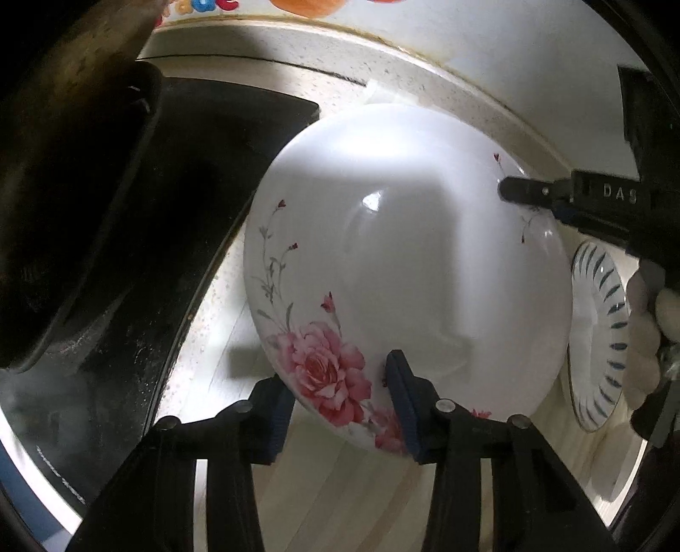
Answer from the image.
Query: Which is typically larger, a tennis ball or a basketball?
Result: A basketball
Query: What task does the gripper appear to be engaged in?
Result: Handling a dish
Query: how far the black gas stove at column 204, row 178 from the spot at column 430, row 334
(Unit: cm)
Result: 17.1 centimetres
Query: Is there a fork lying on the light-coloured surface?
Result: No
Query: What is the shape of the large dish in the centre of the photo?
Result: Round
